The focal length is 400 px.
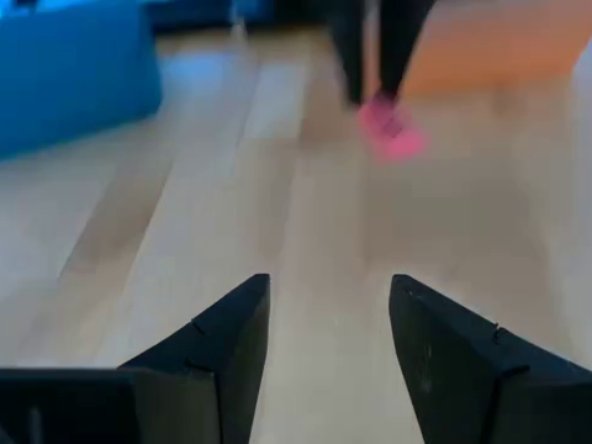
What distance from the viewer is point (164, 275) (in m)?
0.241

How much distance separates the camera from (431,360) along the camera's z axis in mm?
80

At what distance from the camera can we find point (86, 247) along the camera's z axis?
0.266 meters

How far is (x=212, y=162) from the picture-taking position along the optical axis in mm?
303

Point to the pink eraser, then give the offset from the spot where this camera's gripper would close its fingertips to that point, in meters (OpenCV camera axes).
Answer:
(394,130), offset (0.038, -0.066, 0.089)

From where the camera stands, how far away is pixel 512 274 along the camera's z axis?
0.207m

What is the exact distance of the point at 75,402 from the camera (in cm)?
3.5

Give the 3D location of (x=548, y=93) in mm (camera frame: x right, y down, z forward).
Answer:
(189, -96, 297)

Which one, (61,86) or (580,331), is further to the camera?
(61,86)

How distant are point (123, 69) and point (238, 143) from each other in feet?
0.374

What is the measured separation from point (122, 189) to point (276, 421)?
20.5cm

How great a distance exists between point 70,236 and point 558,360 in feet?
0.950

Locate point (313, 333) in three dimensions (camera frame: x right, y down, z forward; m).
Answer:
(0.009, 0.057, 0.202)

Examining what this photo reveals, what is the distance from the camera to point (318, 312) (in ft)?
0.688

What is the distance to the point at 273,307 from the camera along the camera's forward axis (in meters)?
0.216

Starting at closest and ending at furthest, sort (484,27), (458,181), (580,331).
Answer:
(580,331), (458,181), (484,27)

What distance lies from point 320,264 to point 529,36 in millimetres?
226

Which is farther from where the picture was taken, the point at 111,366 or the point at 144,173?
the point at 144,173
